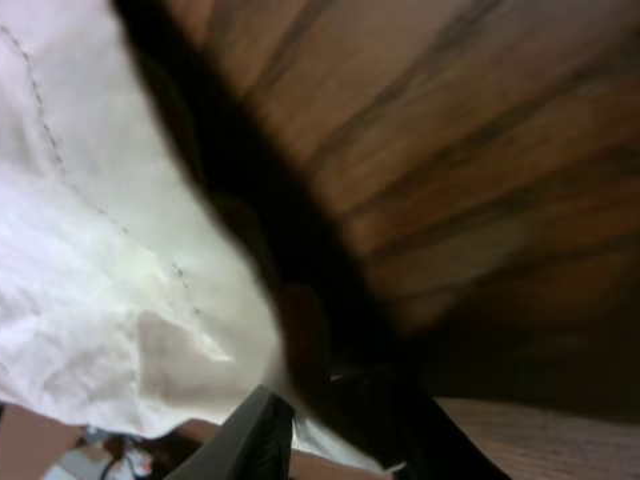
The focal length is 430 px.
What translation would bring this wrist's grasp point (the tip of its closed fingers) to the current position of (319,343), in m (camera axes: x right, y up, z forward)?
(-0.004, 0.014, -0.010)

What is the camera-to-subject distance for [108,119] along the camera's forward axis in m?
0.09

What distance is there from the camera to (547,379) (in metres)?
0.07

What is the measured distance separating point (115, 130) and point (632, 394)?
3.97 inches

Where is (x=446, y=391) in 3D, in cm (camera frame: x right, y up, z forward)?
(2.6, -3.1, 8.8)

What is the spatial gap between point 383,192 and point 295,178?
0.054 ft

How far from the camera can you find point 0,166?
4.92 inches

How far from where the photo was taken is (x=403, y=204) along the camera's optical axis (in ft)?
0.20

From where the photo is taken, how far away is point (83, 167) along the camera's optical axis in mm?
100

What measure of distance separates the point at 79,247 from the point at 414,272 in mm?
102

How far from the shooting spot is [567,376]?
0.07 metres

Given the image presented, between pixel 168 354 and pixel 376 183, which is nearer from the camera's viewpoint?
pixel 376 183

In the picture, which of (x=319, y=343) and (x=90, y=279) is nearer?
(x=319, y=343)

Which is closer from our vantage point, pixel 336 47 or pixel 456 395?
pixel 336 47

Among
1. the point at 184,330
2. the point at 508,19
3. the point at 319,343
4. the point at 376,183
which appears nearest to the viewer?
the point at 508,19

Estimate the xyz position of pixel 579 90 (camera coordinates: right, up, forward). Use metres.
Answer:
(0.025, 0.015, 0.041)

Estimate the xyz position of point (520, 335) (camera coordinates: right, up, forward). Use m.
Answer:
(0.031, -0.015, 0.066)

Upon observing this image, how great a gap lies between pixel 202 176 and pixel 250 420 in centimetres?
4.5

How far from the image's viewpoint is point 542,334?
0.06 metres

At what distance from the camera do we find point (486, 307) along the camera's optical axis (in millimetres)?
66

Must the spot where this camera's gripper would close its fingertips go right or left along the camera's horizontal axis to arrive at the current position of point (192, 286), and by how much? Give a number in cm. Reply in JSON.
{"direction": "left", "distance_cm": 3.3}

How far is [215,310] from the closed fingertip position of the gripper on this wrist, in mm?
33

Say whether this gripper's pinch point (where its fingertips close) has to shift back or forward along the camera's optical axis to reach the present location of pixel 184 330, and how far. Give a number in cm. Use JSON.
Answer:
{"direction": "forward", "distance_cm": 2.5}

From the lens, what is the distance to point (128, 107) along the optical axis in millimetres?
80

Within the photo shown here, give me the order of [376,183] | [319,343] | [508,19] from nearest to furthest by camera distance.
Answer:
[508,19] < [376,183] < [319,343]

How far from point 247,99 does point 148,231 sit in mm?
46

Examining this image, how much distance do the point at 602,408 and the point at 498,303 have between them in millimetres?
27
